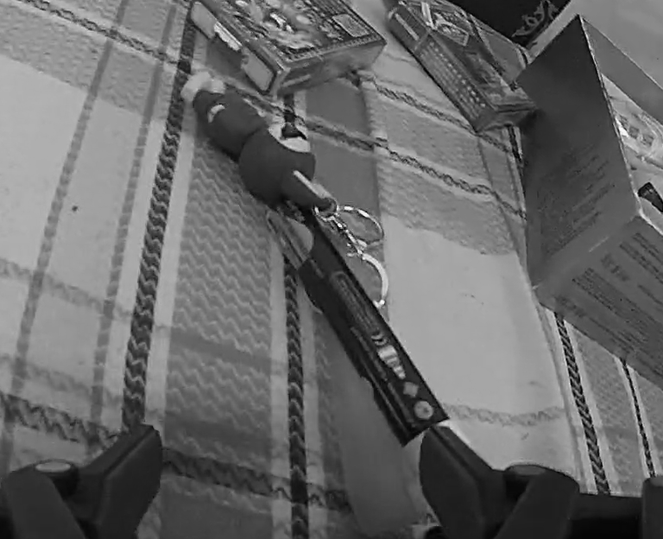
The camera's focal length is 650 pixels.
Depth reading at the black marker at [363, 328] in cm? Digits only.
19.4
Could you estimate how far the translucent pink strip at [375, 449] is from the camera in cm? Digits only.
18.5
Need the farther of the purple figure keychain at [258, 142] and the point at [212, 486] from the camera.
purple figure keychain at [258, 142]
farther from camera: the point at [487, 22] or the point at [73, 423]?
point at [487, 22]
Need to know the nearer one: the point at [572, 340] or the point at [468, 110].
point at [572, 340]
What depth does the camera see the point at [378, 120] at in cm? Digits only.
29.8
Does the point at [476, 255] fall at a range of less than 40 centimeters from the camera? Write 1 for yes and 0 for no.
1
